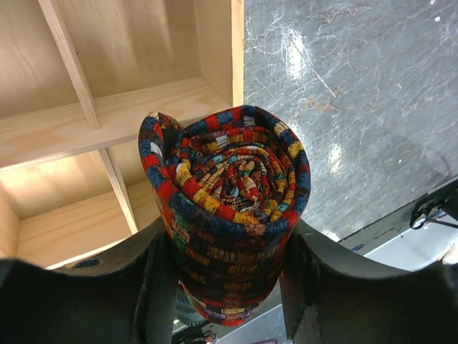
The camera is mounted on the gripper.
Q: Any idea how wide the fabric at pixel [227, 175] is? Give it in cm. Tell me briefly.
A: 5.3 cm, roughly.
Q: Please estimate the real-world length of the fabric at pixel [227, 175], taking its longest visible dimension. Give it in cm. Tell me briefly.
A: 7.7 cm end to end.
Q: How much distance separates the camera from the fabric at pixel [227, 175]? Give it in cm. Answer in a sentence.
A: The depth is 11.0 cm.
